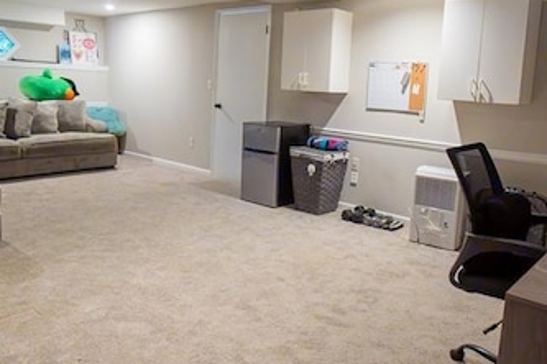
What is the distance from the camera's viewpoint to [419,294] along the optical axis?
298 centimetres

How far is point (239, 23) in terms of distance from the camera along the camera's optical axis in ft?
18.0

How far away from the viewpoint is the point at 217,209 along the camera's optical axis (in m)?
4.65

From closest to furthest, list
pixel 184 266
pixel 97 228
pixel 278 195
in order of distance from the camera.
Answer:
1. pixel 184 266
2. pixel 97 228
3. pixel 278 195

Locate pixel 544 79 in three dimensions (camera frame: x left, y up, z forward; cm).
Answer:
(-204, 77, 346)

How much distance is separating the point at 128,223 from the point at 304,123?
2.05 metres

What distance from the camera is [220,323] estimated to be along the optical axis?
255 cm

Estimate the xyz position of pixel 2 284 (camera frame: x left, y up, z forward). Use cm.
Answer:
(158, -59, 290)

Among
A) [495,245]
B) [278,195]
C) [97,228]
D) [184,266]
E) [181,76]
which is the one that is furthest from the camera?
[181,76]

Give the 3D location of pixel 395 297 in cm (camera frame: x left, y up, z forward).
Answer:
(-73, -68, 292)

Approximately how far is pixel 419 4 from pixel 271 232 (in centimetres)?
237

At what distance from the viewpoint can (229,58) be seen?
5662 mm

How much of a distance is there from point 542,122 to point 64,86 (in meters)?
5.84

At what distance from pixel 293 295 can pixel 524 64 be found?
236 cm

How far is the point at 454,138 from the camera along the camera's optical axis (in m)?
4.00

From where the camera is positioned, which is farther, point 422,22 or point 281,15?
point 281,15

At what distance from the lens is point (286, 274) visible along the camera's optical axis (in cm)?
318

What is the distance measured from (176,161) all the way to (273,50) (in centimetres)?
222

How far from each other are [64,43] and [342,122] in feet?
15.3

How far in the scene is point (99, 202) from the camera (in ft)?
15.5

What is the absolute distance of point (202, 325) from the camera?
8.29 ft

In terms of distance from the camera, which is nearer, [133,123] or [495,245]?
[495,245]

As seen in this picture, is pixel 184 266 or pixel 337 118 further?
pixel 337 118
